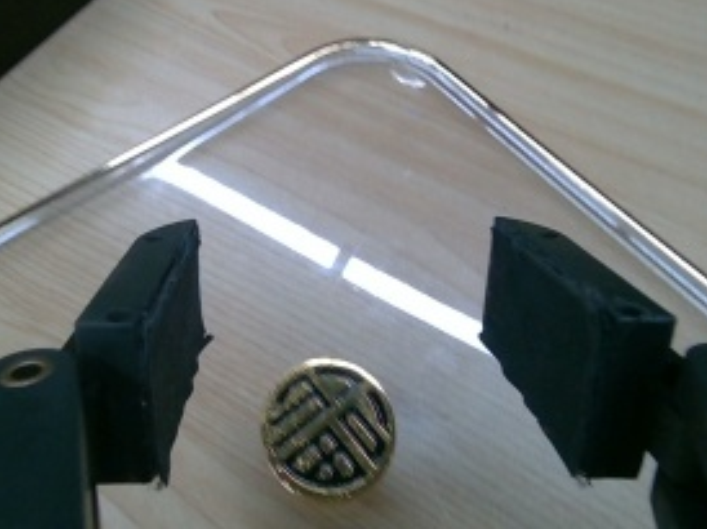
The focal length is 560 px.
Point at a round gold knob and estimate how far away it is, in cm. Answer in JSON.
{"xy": [328, 424], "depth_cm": 13.8}
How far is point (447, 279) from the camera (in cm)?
18.6
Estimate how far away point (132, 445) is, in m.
0.072
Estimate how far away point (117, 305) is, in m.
0.074
